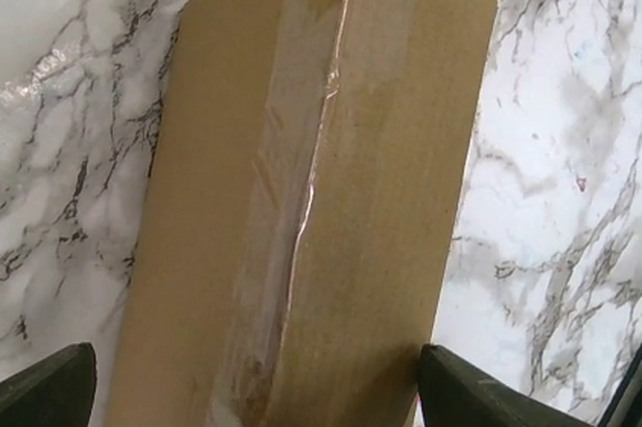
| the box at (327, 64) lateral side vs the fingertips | right |
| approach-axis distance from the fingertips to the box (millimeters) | 30 |
